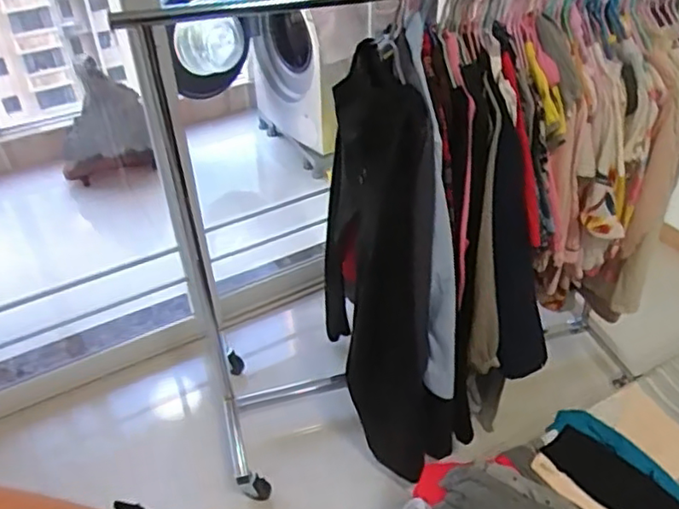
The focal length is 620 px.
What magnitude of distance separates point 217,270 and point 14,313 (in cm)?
72.0

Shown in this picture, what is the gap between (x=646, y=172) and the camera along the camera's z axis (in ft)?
4.171

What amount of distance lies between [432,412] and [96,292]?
1009 millimetres

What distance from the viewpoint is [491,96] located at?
3.699 ft

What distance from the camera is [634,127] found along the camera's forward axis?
3.971 ft

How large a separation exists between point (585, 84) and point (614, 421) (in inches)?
25.96

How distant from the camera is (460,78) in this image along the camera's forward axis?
1117 mm

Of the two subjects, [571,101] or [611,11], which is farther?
[611,11]

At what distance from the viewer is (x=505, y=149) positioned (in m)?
1.165

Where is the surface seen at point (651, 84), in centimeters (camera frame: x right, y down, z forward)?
(60.4, -33.0, 120.5)

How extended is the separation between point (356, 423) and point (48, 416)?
0.987m

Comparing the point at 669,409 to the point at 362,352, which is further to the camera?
the point at 362,352

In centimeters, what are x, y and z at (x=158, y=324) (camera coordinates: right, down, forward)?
(-58.4, 22.7, 200.3)

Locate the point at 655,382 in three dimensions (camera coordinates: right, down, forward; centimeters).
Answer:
(66.1, 26.7, 130.0)

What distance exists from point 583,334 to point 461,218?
0.897m

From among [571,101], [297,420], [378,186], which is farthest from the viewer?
[297,420]

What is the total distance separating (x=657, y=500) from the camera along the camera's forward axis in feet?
3.537

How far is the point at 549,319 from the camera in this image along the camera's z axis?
6.305 ft

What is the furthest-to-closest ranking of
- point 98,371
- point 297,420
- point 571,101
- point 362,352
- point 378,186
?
point 98,371 > point 297,420 > point 362,352 > point 378,186 > point 571,101

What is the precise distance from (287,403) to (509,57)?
43.30 inches

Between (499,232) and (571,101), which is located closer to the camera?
(571,101)

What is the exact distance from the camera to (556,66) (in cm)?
119.8

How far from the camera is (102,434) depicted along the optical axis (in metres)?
2.020
